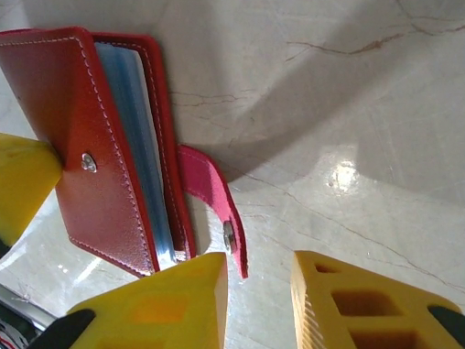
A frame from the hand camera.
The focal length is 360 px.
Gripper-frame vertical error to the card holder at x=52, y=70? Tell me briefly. You need 0.038 m up.
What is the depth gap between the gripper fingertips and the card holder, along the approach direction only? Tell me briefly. About 0.055 m, forward only.
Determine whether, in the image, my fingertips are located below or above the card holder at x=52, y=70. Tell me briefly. In the image, the fingertips are below the card holder at x=52, y=70.
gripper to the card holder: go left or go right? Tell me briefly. Left.
